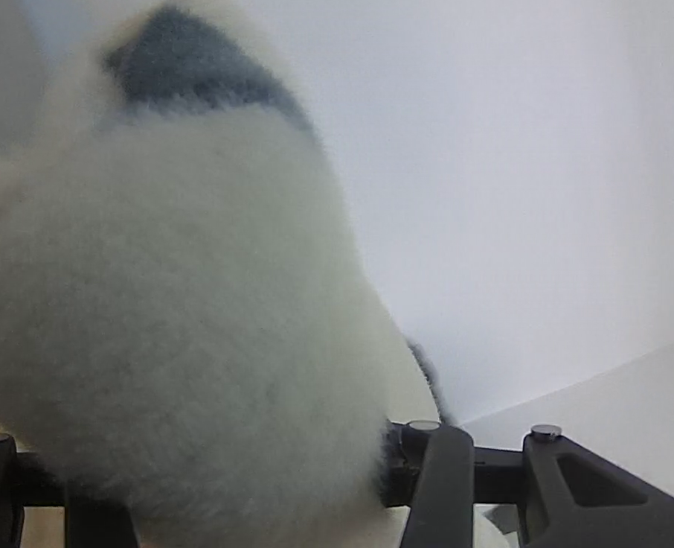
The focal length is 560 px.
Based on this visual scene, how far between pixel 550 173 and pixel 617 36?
1.290 feet

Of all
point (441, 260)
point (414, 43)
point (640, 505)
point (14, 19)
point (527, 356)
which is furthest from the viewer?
point (527, 356)

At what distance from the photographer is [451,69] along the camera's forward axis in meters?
1.196

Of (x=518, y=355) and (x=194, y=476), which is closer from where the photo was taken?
(x=194, y=476)

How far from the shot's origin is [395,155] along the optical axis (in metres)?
1.302

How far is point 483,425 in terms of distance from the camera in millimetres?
1808

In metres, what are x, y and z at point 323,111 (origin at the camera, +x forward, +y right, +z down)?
(1.228, -0.026, -0.362)

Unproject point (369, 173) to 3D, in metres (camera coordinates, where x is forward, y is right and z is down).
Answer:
(1.322, 0.078, -0.237)

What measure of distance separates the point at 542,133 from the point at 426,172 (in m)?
0.311

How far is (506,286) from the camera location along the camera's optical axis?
153.7 cm

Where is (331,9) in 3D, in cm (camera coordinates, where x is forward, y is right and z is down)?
(110.4, 0.0, -55.6)

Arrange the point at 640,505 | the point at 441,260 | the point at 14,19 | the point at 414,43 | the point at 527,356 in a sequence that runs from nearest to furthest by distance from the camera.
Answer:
the point at 640,505 → the point at 14,19 → the point at 414,43 → the point at 441,260 → the point at 527,356

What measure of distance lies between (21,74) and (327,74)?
2.894 ft

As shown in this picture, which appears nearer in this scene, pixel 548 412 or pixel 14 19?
pixel 14 19

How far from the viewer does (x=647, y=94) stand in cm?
124.4

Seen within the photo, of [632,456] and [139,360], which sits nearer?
[139,360]

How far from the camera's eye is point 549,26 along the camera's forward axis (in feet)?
3.771

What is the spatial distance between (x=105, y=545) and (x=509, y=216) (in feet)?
4.743

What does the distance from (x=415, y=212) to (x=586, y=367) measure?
862 millimetres

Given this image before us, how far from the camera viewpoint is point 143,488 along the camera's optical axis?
0.077 meters

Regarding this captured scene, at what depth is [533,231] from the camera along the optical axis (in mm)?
1443

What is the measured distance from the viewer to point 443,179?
53.01 inches

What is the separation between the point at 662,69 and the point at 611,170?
30.7 centimetres
